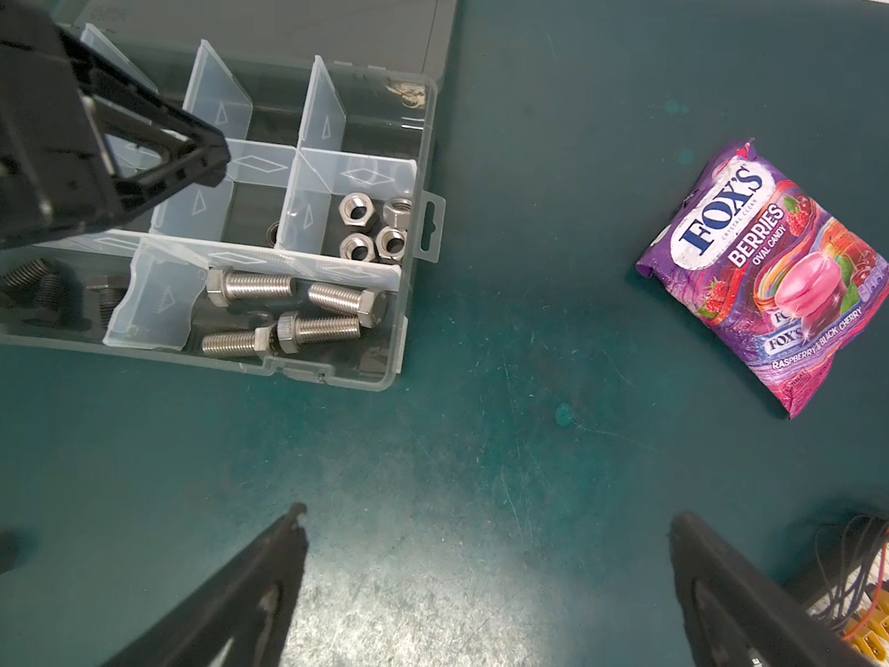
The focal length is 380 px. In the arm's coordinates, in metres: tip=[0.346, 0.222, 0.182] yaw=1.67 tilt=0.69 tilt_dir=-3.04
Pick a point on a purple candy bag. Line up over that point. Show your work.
Purple candy bag: pixel (768, 271)
Going straight down, the gripper lands at: (482, 458)
Offset right in the picture ~ 0.193 m
Offset up in the picture ~ 0.115 m
Picture right, in the arm's axes = (cos(yaw), sin(yaw)) = (cos(1.67), sin(1.67)) = (-0.099, 0.995)
Picture up, in the arm's axes = (-sin(yaw), cos(yaw)) = (-0.995, -0.099)
Move = offset right * picture right + offset up * picture up = 0.193 * (-0.099, 0.995) + 0.115 * (-0.995, -0.099) = (-0.134, 0.181) m
Goal = tip + move = (0.346, 0.222) + (-0.134, 0.181) = (0.212, 0.403) m
Distance to move = sqrt((-0.134)**2 + 0.181**2) = 0.225 m
Lined up already (within 0.02 m)? 0.225 >= 0.02, so no
